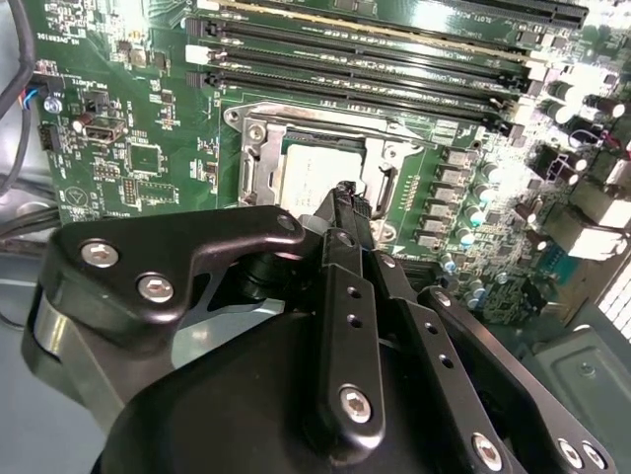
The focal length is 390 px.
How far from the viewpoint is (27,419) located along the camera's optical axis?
0.573ft

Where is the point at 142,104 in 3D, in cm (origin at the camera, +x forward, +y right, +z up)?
(19.0, -8.4, 6.4)

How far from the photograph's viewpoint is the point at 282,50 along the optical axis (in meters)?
0.175

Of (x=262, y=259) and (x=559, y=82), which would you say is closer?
(x=262, y=259)

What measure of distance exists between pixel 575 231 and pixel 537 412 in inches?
6.14

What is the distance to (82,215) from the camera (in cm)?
22.4

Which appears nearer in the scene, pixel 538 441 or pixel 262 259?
pixel 538 441

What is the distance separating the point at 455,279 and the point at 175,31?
0.199 m

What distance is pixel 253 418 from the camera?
64mm

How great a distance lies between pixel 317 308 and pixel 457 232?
16.6cm

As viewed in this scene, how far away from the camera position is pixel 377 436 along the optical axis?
0.204 ft

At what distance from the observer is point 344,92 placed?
186mm

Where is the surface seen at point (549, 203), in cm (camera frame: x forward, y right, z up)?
(22.3, 13.6, 1.8)

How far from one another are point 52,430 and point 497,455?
189 millimetres

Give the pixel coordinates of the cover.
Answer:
(258, 163)

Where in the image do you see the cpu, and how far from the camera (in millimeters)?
(314, 168), 201 millimeters

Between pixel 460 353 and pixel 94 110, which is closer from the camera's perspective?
pixel 460 353

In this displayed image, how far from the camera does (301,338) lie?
8.4cm

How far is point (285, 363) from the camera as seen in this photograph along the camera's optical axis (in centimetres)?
7.6
